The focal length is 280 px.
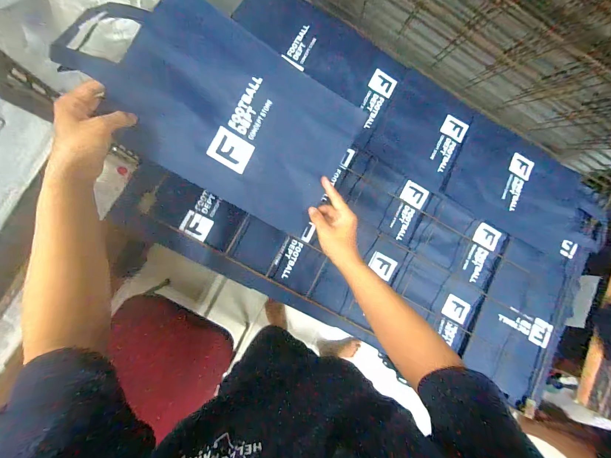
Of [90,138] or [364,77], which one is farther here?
[364,77]

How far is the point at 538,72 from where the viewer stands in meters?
0.57

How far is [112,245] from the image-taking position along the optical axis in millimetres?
581

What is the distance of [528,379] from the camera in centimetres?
70.1

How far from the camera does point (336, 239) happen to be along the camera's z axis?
0.46 metres

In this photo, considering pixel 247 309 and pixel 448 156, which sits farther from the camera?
pixel 247 309

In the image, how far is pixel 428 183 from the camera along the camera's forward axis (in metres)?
0.70

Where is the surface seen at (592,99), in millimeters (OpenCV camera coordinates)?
(567, -256, 553)

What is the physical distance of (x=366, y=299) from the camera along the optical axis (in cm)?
43.9

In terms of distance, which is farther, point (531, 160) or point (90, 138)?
point (531, 160)

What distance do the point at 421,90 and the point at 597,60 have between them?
1.053 feet

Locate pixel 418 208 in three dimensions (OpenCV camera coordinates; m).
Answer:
(0.286, -0.053, 0.707)

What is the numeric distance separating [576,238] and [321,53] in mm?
833

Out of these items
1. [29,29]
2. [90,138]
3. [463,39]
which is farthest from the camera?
[29,29]

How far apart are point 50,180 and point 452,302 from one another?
2.620ft

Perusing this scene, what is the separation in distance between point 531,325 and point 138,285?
1.39 m

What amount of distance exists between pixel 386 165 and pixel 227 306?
1048 mm

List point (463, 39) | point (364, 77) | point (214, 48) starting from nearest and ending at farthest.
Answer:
1. point (214, 48)
2. point (463, 39)
3. point (364, 77)

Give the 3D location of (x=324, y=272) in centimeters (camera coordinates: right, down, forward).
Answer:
(4.4, 10.3, 66.2)

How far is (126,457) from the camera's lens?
14.80 inches

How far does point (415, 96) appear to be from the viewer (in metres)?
0.71

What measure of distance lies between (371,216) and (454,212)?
0.21 meters

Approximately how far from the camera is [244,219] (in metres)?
0.63
